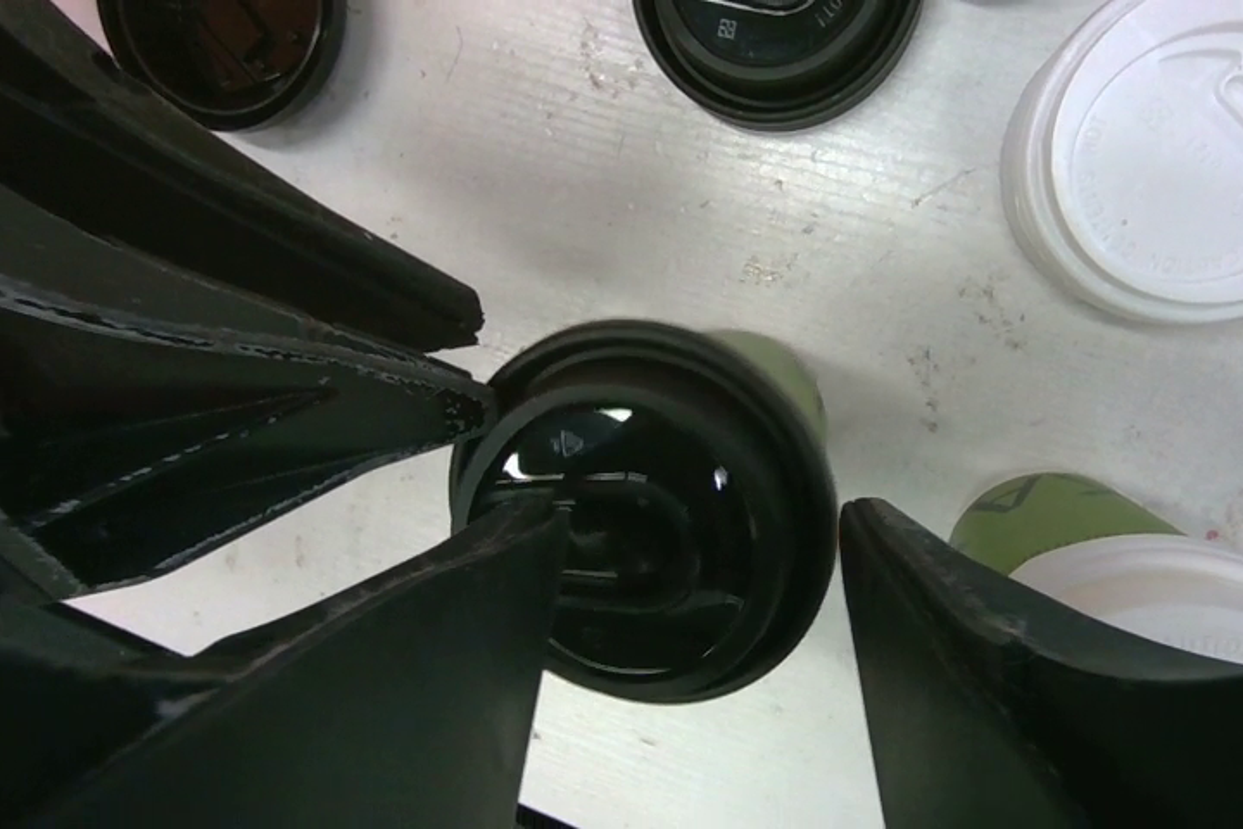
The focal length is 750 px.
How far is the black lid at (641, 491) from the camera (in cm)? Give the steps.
Physical span ≈ 8.3 cm
Opposite edges: (540, 343), (765, 672)
Apparent span = √((765 − 540)² + (672 − 343)²) = 399 px
Depth = focal length × physical span ÷ apparent span = 750 × 8.3 ÷ 399 = 15.6 cm
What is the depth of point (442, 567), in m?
0.098
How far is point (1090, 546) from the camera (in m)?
0.157
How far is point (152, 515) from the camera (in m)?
0.135
